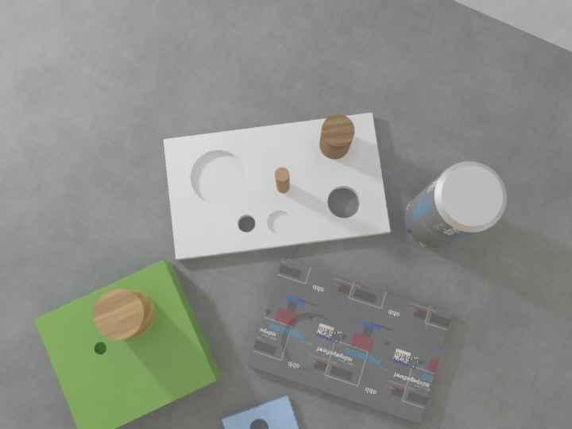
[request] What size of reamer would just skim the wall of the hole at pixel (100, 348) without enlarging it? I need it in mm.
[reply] 11
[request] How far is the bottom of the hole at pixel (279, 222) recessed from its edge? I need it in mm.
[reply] 4
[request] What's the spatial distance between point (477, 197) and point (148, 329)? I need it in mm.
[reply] 293
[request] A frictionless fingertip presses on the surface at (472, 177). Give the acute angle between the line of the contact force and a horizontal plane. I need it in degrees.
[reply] 90
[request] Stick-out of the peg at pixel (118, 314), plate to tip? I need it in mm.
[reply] 45
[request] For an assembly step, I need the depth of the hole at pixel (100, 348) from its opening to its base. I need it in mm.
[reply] 10
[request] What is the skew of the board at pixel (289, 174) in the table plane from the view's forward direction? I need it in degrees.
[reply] 87
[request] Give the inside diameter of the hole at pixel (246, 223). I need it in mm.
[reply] 17
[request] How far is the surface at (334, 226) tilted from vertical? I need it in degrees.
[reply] 90
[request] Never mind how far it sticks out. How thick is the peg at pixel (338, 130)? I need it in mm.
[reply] 29
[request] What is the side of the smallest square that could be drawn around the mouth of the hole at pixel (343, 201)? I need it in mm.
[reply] 30
